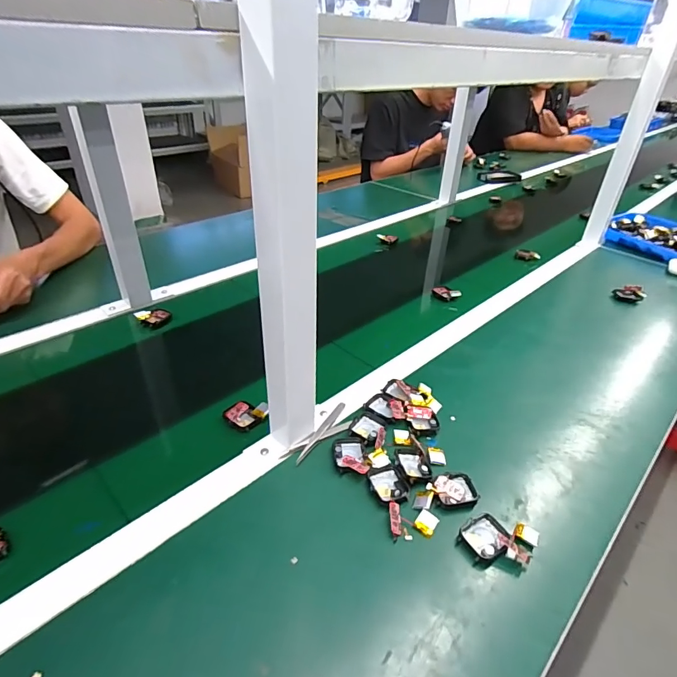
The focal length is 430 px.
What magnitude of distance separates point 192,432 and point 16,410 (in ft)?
1.53

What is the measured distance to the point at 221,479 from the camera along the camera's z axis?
0.47m

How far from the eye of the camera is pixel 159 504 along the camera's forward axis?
0.44m

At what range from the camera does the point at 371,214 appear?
1.57 meters

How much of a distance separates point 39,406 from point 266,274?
0.70 meters

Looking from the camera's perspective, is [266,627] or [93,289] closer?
[266,627]

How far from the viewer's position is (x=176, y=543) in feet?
1.31

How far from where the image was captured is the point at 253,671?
342 millimetres

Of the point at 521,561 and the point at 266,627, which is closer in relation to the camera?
the point at 266,627

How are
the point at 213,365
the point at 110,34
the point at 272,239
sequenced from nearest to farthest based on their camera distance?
the point at 110,34 → the point at 272,239 → the point at 213,365

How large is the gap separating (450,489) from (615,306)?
0.62 m

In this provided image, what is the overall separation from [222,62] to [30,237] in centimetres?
100.7

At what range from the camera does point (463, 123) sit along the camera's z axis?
1.15 m

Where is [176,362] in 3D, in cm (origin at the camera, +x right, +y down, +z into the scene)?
(-32.5, 4.9, 85.6)

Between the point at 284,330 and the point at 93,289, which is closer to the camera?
the point at 284,330

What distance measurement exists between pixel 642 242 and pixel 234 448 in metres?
1.06

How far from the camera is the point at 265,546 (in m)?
0.40

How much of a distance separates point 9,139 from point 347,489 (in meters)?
0.91

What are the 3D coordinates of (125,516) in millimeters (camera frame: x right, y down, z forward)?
(-211, 177, 424)

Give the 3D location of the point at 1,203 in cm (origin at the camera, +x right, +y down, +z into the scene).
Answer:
(-71.0, -28.6, 89.9)

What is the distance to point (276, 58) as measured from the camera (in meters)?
0.28

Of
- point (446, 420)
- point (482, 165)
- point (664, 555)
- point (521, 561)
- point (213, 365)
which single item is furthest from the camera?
point (482, 165)

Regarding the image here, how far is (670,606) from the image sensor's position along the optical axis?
3.344 ft
